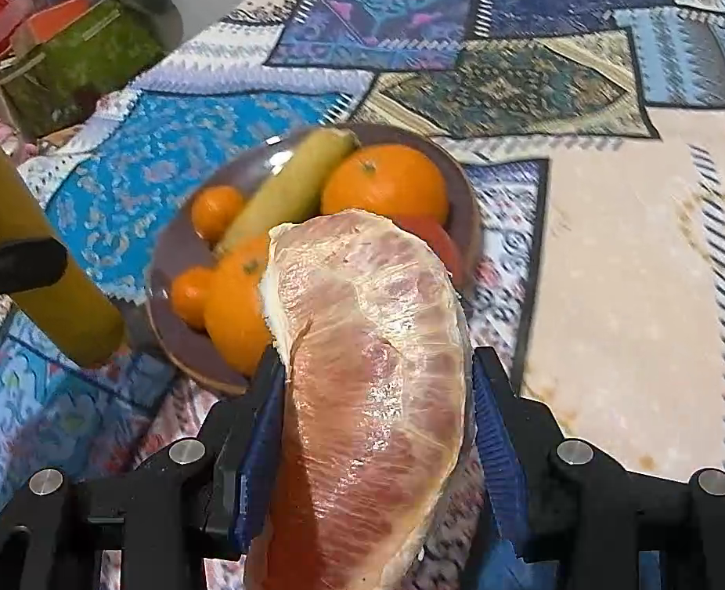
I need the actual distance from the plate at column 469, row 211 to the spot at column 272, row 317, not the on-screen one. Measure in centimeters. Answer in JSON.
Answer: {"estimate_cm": 15}
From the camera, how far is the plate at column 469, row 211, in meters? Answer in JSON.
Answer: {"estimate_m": 0.24}
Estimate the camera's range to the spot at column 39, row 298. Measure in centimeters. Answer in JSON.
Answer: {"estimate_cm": 17}
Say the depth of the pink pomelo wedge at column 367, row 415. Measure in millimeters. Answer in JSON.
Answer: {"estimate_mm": 101}
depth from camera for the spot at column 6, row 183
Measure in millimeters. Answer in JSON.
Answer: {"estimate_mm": 143}
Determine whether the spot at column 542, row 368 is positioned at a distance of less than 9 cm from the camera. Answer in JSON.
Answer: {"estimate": false}
